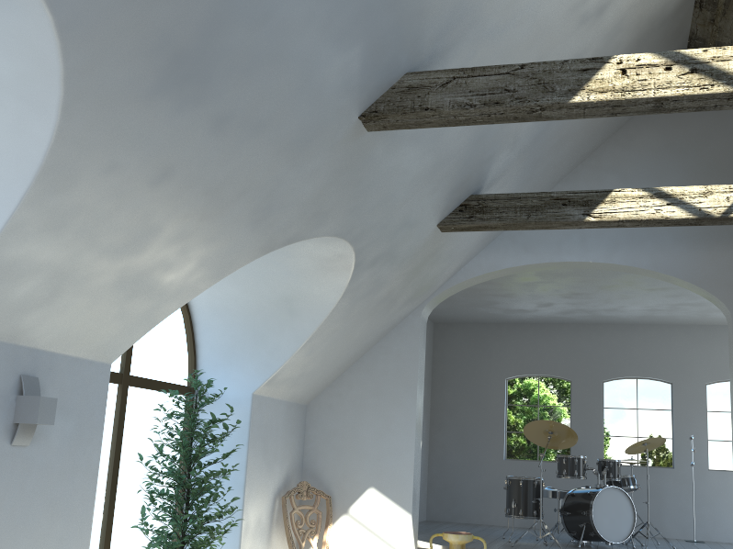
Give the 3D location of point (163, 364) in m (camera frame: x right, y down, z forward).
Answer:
(-1.50, 0.67, 6.03)

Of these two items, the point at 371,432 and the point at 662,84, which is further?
the point at 371,432

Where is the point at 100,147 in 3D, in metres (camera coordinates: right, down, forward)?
(-1.03, -0.49, 3.20)

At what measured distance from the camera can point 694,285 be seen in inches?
262

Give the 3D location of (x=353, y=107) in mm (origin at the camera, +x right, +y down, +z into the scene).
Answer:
(-67, -842, 4134)

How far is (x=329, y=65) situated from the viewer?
374cm

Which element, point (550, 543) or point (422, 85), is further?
point (550, 543)

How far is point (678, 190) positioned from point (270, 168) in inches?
120

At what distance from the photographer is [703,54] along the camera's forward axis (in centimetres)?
378

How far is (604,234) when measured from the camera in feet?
22.8

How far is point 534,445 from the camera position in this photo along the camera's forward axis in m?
11.8

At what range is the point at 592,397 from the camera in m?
11.6

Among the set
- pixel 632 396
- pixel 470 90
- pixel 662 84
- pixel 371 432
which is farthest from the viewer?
pixel 632 396

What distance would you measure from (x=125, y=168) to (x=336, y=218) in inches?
69.5

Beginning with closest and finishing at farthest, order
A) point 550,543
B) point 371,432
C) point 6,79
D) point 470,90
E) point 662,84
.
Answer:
point 6,79, point 662,84, point 470,90, point 371,432, point 550,543

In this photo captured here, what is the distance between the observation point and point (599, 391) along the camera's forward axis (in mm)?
11600

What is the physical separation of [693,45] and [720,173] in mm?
1076

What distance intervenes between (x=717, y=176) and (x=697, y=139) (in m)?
0.38

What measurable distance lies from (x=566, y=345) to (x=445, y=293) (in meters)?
5.13

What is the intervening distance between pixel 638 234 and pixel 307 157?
373 cm

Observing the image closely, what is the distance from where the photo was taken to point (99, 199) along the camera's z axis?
3.43 m

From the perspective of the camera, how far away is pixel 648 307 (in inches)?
409

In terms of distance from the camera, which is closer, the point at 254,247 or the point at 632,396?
the point at 254,247
